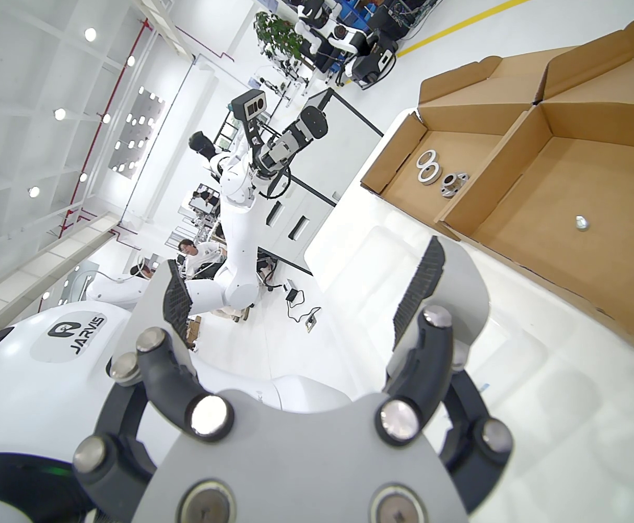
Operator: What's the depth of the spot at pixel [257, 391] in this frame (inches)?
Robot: 17.2 in
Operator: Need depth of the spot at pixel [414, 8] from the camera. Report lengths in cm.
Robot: 286.3 cm
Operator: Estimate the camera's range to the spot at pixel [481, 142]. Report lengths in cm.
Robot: 47.3 cm
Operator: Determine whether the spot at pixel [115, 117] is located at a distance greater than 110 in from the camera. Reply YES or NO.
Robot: YES
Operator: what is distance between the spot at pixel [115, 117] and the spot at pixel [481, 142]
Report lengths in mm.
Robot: 5755 mm
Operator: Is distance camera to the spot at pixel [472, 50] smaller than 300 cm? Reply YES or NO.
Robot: YES
